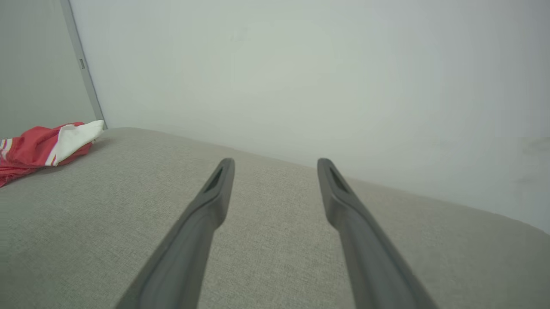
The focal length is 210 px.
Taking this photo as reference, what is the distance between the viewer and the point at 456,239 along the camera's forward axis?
31.4cm

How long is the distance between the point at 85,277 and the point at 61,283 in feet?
0.087

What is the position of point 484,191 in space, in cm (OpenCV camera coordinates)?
(53.1, 9.8, 50.8)

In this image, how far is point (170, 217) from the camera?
0.311m

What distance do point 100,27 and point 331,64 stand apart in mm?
854

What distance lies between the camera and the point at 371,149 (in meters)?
0.571

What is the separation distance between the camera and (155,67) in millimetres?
727

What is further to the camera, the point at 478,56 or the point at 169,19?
the point at 169,19

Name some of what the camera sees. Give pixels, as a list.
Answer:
- garment (29, 148)

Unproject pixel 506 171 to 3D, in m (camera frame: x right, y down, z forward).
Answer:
(0.556, 0.045, 0.475)

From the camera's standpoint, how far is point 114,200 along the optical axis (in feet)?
1.098

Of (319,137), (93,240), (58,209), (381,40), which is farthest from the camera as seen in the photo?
(319,137)

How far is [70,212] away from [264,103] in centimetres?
49.3

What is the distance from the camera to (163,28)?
0.660 m

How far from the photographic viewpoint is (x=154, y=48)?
0.700 meters

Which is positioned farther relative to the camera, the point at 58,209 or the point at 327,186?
the point at 58,209

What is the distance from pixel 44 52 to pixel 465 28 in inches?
49.55

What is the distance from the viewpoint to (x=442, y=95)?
0.469 m
